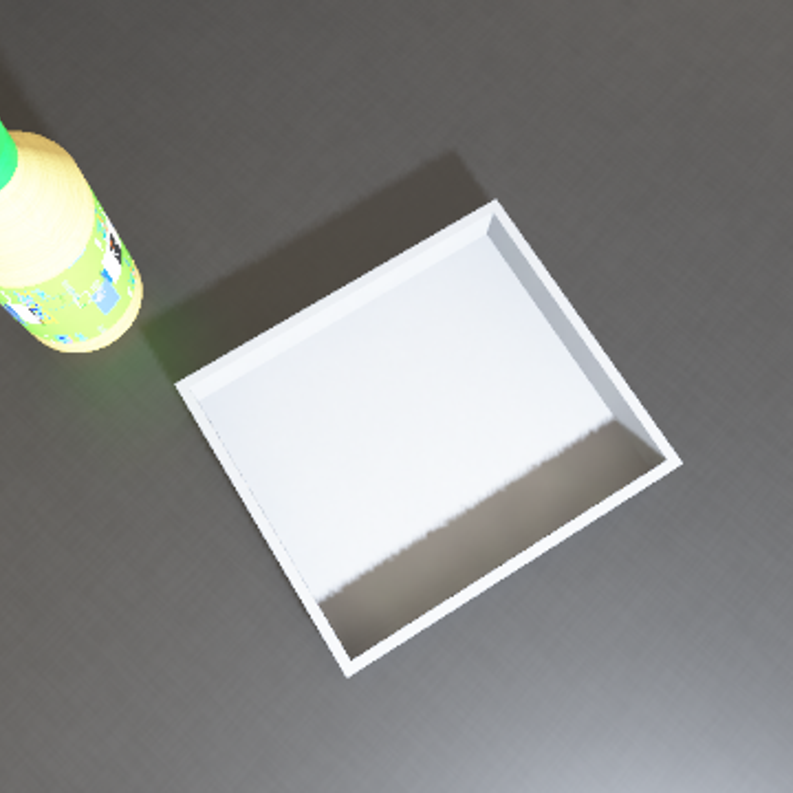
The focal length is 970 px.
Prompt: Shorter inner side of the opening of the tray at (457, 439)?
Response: around 14 cm

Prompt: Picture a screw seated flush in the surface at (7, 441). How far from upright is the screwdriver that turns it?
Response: around 0 degrees

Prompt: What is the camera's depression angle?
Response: around 76 degrees

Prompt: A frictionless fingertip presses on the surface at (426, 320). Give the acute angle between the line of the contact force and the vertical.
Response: around 0 degrees

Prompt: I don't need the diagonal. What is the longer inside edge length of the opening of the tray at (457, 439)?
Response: around 16 cm

